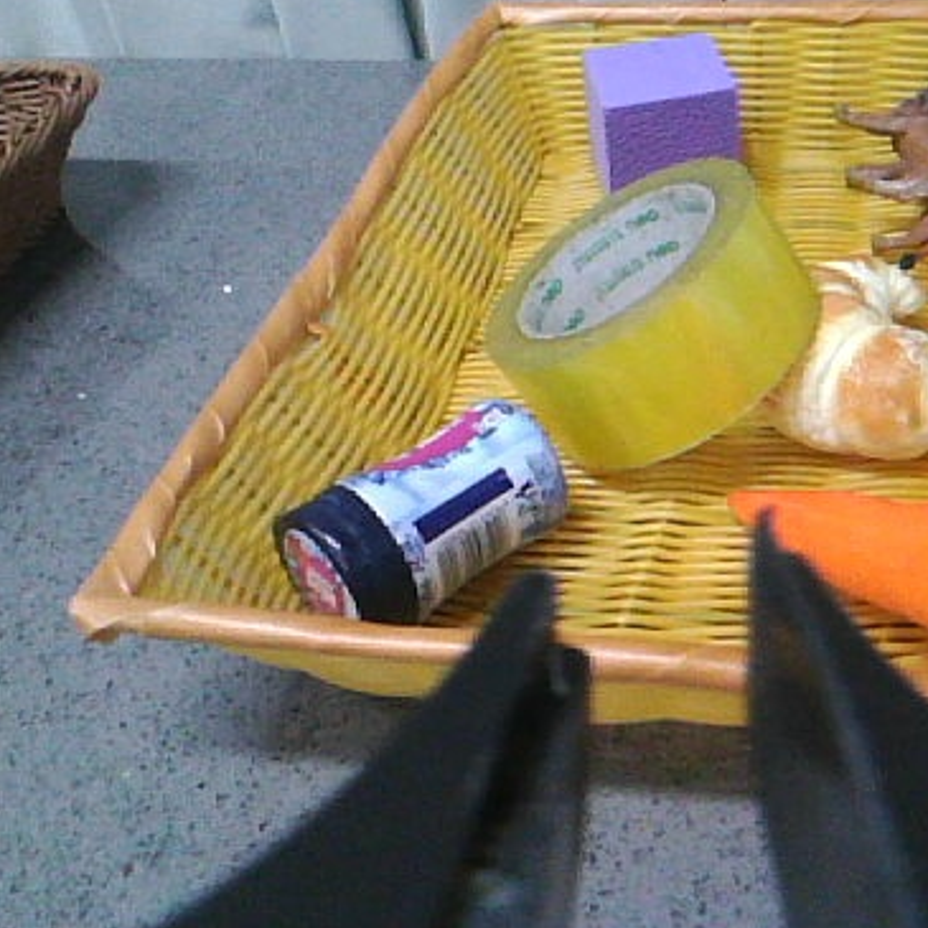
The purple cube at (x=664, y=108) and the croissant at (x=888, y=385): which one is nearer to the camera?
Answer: croissant
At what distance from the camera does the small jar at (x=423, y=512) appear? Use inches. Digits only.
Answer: 14.5
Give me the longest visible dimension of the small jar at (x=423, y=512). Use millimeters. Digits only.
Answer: 86
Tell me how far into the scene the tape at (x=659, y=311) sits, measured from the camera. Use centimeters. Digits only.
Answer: 39.2
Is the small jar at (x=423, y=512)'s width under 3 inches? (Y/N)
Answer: Y.
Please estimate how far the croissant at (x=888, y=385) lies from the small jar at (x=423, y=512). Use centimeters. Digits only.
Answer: 15.7
